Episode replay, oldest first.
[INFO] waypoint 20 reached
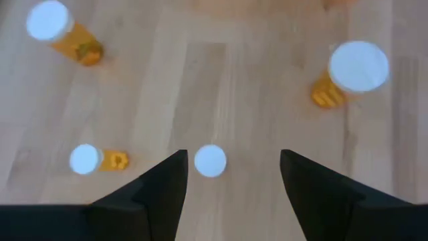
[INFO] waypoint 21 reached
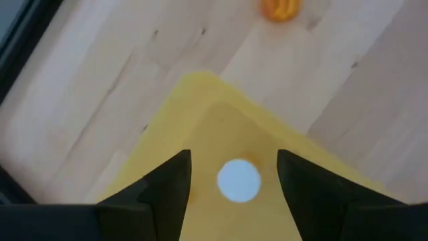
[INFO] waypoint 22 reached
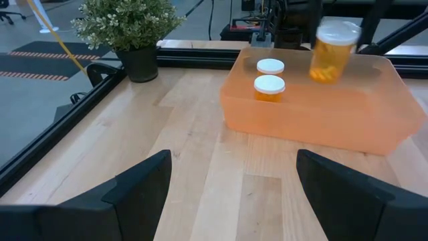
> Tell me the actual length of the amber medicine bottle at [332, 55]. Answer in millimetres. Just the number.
75
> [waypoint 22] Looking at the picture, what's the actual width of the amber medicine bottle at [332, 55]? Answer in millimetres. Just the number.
43
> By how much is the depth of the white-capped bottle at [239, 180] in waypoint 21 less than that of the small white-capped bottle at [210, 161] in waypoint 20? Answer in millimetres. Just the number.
40
